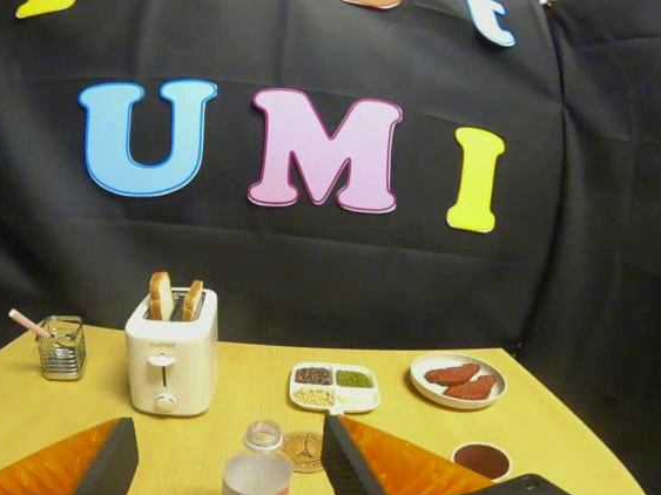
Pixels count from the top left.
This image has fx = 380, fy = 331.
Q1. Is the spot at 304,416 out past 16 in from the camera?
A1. yes

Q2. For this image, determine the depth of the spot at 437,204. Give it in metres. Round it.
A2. about 0.96 m

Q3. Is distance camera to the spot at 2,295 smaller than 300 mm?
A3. no

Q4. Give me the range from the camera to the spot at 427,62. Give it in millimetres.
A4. about 912 mm

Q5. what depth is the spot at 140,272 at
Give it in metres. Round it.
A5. about 0.78 m

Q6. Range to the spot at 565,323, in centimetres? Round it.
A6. about 105 cm

